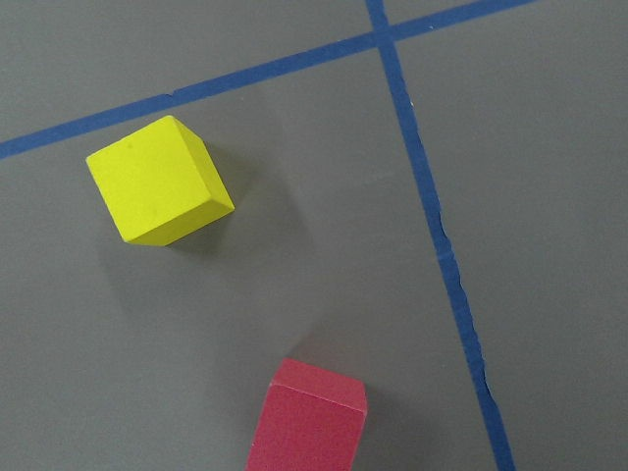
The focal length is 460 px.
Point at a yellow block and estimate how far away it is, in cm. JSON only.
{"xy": [158, 179], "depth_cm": 22.7}
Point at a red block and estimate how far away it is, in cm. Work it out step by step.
Location: (310, 426)
Edges: (262, 413), (358, 441)
Apparent size = √((358 − 262)² + (441 − 413)²) = 100 px
Real size ≈ 4.8 cm
Depth = focal length × real size ÷ apparent size = 460 × 4.8 ÷ 100 = 22.1 cm
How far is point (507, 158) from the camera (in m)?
0.267
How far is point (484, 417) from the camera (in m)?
0.265
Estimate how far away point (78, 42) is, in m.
0.284
